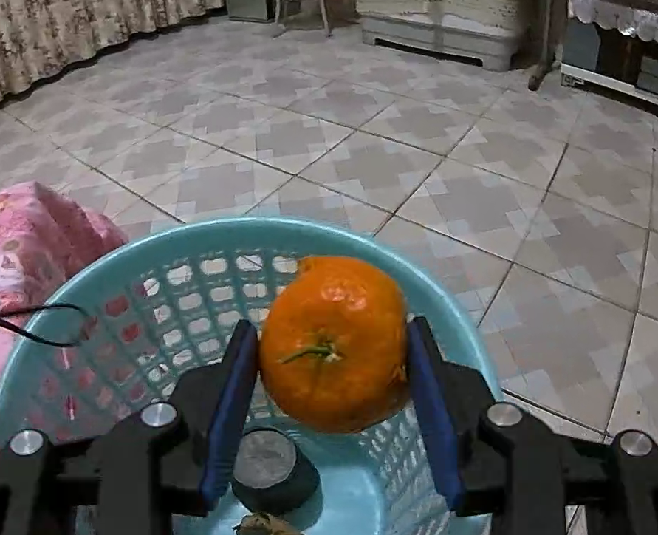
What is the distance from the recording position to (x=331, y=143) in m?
1.30

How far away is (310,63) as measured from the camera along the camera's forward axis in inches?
71.40

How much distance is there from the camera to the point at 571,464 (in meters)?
0.07

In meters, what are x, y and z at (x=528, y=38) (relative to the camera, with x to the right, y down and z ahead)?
(0.889, -0.985, 1.677)

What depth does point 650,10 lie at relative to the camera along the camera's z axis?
3.840 ft

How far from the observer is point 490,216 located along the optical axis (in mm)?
1029

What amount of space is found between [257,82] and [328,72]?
0.953 ft

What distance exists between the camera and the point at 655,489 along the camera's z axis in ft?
0.18

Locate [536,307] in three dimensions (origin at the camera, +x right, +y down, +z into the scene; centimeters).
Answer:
(40.6, 8.6, 82.9)

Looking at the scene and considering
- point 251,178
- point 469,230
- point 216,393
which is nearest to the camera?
point 216,393

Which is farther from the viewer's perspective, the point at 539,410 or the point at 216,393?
the point at 539,410

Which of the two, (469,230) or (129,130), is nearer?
(469,230)

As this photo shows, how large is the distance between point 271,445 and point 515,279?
705mm

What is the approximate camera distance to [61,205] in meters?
0.42

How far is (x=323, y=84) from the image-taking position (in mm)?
1632

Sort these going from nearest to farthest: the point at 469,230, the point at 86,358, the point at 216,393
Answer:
the point at 216,393, the point at 86,358, the point at 469,230

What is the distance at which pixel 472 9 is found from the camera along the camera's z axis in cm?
153.3

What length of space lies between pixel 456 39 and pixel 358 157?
2.917 feet

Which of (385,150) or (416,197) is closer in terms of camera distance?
(416,197)

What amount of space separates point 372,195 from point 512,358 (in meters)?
0.54

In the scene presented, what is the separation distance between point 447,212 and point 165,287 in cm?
87.3

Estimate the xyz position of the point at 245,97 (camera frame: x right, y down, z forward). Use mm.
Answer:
(-313, -624, 1586)

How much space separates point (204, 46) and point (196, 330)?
2.25m
